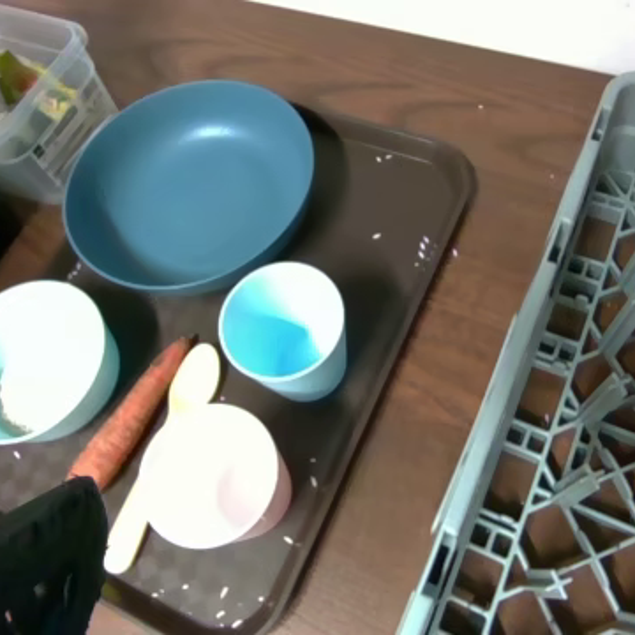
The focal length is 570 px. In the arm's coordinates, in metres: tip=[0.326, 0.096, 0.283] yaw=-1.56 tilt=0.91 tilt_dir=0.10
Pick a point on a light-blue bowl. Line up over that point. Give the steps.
Light-blue bowl: at (32, 341)
Where the gripper would land: (417, 578)
Gap right in the image: about -0.301 m
Gap up in the image: about 0.173 m
Image right, in the arm's axes = (cos(yaw), sin(yaw)) = (cos(-1.56), sin(-1.56)) = (0.011, -1.000)
Image up, in the arm's axes = (-sin(yaw), cos(yaw)) = (1.000, 0.011)
Move = gap right * image right + gap up * image up = -0.301 * (0.011, -1.000) + 0.173 * (1.000, 0.011) = (0.170, 0.303) m
Target = tip + move = (0.326, 0.096) + (0.170, 0.303) = (0.496, 0.399) m
Distance to move = sqrt(0.170^2 + 0.303^2) = 0.347 m
Lined up before the move (within 0.02 m)? 0.347 >= 0.02, so no
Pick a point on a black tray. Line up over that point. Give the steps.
Black tray: at (394, 177)
Where the gripper would land: (417, 578)
Gap right in the image: about -0.014 m
Gap up in the image: about 0.311 m
Image right, in the arm's axes = (cos(yaw), sin(yaw)) = (cos(-1.56), sin(-1.56)) = (0.011, -1.000)
Image up, in the arm's axes = (-sin(yaw), cos(yaw)) = (1.000, 0.011)
Move = gap right * image right + gap up * image up = -0.014 * (0.011, -1.000) + 0.311 * (1.000, 0.011) = (0.311, 0.017) m
Target = tip + move = (0.326, 0.096) + (0.311, 0.017) = (0.637, 0.113) m
Distance to move = sqrt(0.311^2 + 0.017^2) = 0.311 m
Lined up before the move (within 0.02 m)? 0.311 >= 0.02, so no
